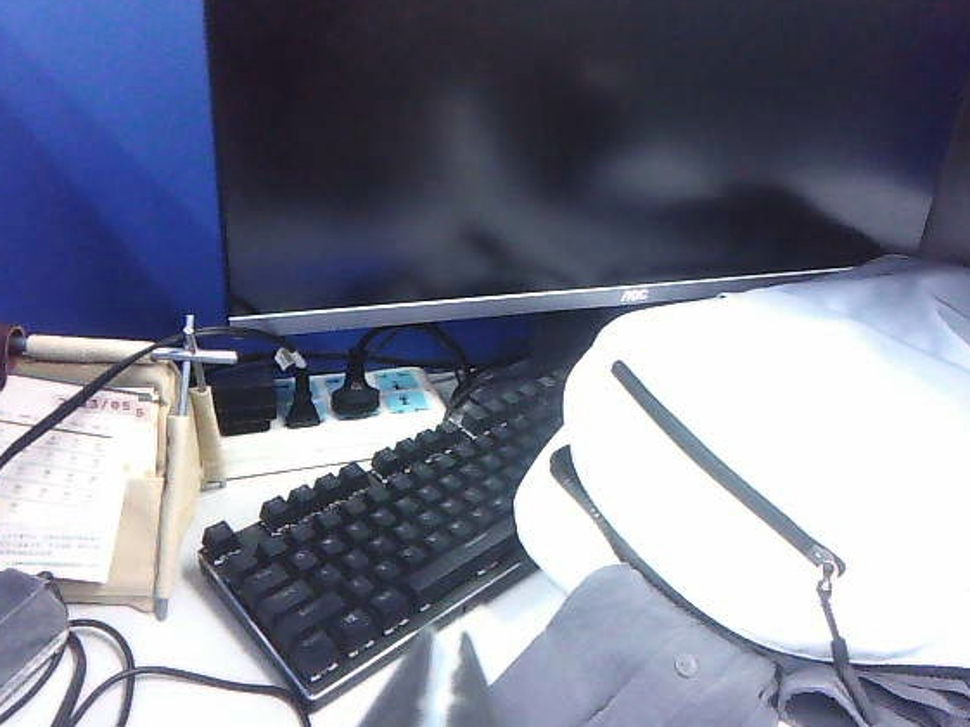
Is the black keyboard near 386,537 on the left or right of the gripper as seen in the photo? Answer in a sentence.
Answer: To line up with the black keyboard near 386,537, the gripper must shift left.
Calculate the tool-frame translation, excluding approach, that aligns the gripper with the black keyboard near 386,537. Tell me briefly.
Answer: It's 81 millimetres to the left and 287 millimetres down.
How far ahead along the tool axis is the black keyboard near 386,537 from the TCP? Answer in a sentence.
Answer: The approach-axis offset between the TCP and the black keyboard near 386,537 is 312 millimetres.
